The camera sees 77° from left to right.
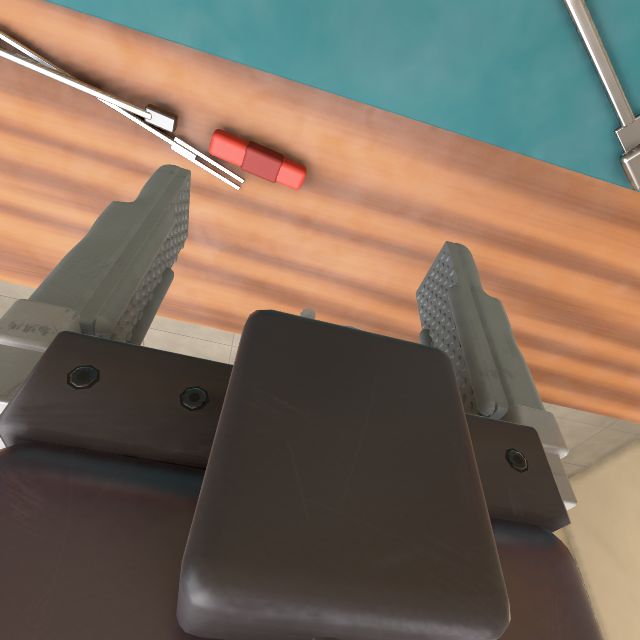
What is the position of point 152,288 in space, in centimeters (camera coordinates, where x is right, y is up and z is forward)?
(-5.2, 1.0, 12.4)

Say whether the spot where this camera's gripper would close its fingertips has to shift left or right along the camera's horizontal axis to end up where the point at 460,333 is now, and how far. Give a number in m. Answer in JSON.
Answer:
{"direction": "right", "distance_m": 0.044}

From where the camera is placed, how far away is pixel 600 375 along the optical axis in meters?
0.479

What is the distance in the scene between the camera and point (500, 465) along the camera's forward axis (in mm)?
75

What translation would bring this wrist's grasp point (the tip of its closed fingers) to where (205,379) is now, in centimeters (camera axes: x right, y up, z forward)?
(-1.8, -4.2, -8.4)

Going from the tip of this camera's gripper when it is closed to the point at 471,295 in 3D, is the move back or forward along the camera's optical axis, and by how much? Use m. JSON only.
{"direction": "back", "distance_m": 0.024}

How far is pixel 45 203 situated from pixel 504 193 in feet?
1.298

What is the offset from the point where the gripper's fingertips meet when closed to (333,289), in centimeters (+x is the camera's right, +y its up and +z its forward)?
(1.6, -0.1, 25.5)

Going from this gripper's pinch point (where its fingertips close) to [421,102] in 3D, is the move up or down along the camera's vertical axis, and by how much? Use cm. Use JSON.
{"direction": "up", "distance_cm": 11.8}

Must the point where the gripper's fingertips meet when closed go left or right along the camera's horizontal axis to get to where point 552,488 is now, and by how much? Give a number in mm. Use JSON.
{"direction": "right", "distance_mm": 45}

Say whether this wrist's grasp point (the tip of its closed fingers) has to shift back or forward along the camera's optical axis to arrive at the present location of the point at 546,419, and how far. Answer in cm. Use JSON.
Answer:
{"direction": "back", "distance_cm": 5.7}

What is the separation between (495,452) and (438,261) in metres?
0.091

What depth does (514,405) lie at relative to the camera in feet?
0.326

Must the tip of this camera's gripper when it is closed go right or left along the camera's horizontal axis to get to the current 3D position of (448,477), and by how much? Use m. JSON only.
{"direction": "right", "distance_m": 0.016}

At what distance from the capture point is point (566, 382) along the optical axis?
0.492m

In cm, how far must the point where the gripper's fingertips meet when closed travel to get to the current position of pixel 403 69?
18.2

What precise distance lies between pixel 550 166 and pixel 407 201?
0.109 m

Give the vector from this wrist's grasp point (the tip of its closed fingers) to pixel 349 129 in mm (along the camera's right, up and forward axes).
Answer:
(24, 110, 144)

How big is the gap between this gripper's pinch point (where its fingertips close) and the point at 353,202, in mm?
200

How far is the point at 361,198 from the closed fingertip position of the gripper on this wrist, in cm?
19.9
